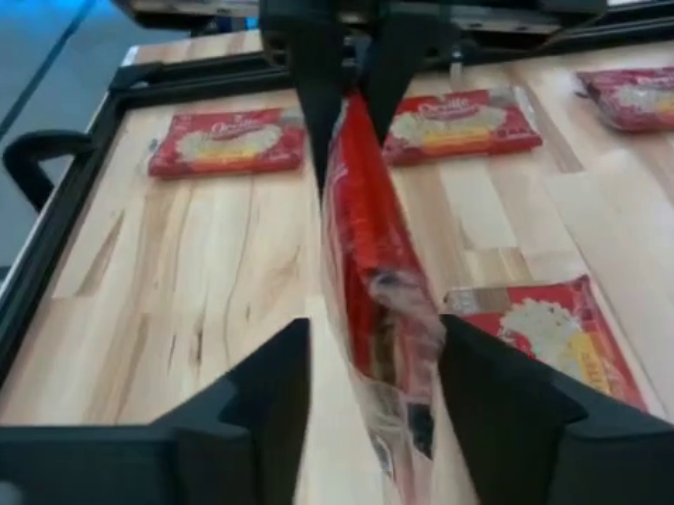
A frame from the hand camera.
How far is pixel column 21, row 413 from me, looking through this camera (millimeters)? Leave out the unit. 317
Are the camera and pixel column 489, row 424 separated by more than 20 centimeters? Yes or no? No
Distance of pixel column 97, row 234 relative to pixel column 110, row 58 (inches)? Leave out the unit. 101.7
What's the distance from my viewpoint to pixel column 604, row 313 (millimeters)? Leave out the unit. 331
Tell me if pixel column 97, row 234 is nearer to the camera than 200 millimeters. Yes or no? No
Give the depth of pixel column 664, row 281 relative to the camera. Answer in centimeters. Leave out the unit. 34.5
